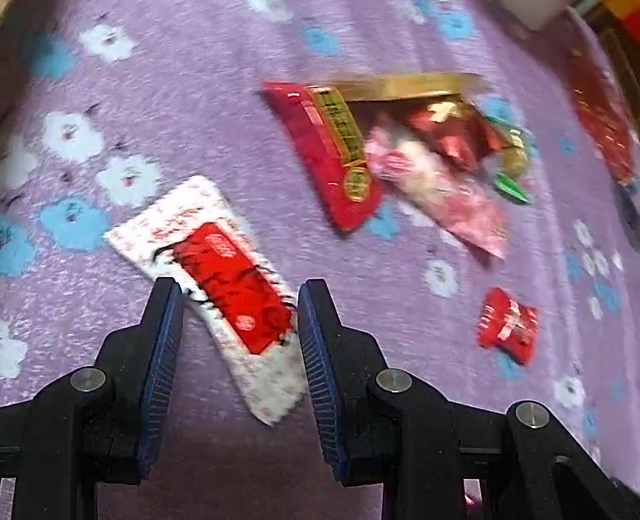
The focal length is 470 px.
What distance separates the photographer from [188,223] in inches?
5.54

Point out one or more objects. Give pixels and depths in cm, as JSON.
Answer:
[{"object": "white-and-red snack packet", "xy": [219, 282], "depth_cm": 13.3}]

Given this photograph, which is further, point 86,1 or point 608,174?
point 608,174

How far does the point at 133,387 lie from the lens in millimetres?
80

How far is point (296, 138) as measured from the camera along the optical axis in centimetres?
18.2

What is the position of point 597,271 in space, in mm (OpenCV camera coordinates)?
(225, 18, 330)

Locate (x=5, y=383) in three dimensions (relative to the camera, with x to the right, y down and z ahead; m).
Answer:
(-0.081, 0.037, 0.102)

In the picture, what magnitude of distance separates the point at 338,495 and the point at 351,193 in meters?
0.114

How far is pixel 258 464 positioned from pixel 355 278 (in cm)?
8.0

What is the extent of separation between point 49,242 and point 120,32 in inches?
3.53

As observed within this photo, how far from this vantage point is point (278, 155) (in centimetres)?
17.9

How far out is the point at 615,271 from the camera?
0.354 metres

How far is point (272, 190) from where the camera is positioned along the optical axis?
173 millimetres

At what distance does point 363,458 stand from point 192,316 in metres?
0.085

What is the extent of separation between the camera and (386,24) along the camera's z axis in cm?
25.2

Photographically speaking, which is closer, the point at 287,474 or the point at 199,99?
the point at 287,474

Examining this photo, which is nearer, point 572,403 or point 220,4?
point 220,4

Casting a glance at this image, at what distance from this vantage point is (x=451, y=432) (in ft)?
0.238
